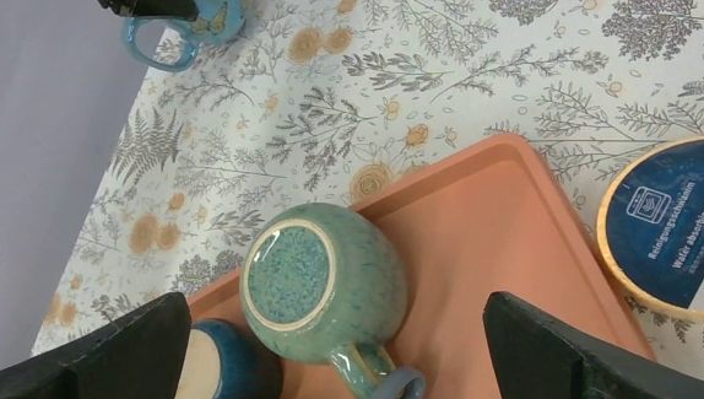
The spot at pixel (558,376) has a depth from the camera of 10.0 cm.
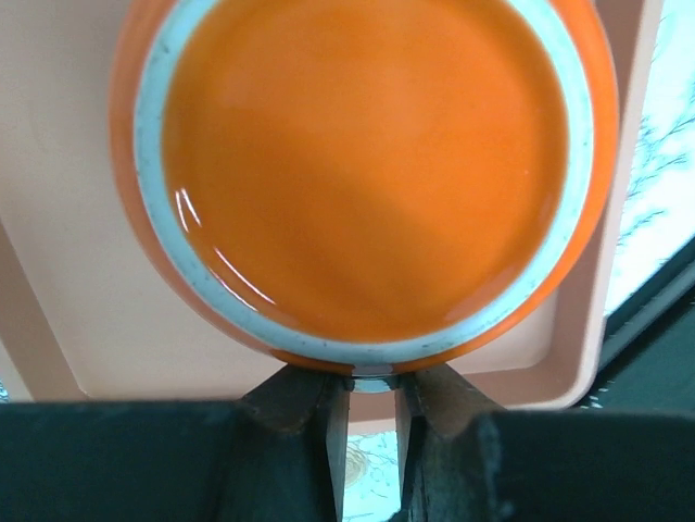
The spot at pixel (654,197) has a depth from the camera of 19.8 cm.
